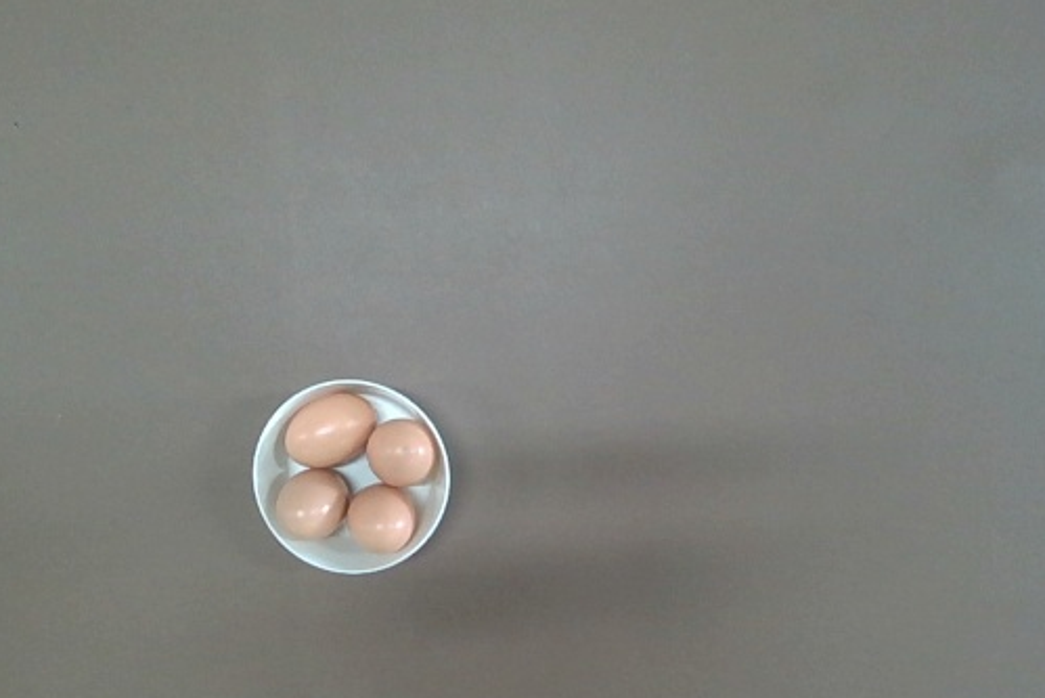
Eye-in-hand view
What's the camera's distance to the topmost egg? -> The camera is 49.2 cm from the topmost egg.
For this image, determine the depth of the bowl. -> The bowl sits about 50.3 cm away.
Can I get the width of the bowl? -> 12.2 cm, roughly.
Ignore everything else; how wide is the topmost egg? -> About 5.7 cm, judging by the image.
